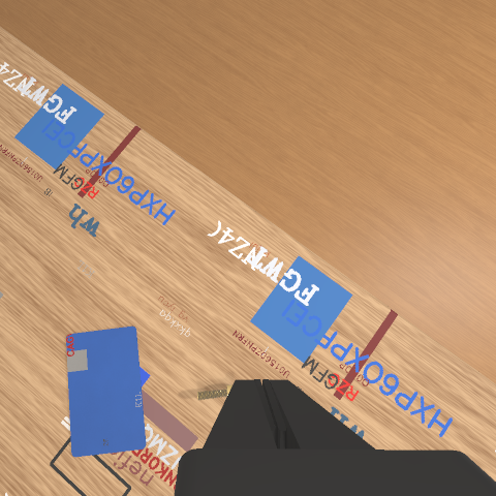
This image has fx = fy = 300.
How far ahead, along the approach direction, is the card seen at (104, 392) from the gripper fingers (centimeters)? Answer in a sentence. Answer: Counting only the direction the gripper points, the card seen at (104, 392) is ahead of the jaw tips by 10.9 cm.
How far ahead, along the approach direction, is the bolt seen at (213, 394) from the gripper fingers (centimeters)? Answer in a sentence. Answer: Counting only the direction the gripper points, the bolt seen at (213, 394) is ahead of the jaw tips by 10.1 cm.
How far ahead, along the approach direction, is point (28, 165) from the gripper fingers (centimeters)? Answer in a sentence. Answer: Counting only the direction the gripper points, point (28, 165) is ahead of the jaw tips by 15.3 cm.
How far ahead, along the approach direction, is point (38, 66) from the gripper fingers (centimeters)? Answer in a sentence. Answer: Counting only the direction the gripper points, point (38, 66) is ahead of the jaw tips by 17.5 cm.
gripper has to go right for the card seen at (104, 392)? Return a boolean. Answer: False
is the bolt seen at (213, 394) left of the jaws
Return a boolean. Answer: True
